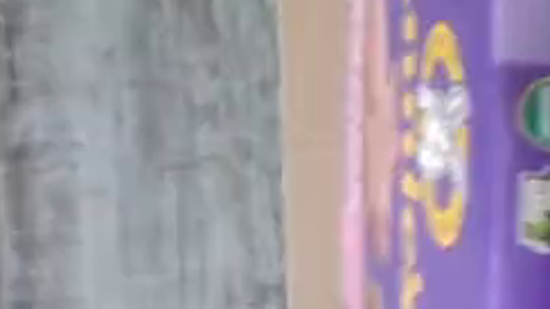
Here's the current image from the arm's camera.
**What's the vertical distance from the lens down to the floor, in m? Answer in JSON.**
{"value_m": 0.451}

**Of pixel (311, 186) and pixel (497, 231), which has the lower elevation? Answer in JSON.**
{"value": "pixel (311, 186)"}

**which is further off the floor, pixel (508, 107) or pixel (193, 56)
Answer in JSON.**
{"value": "pixel (508, 107)"}

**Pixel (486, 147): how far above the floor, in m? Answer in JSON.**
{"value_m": 0.268}

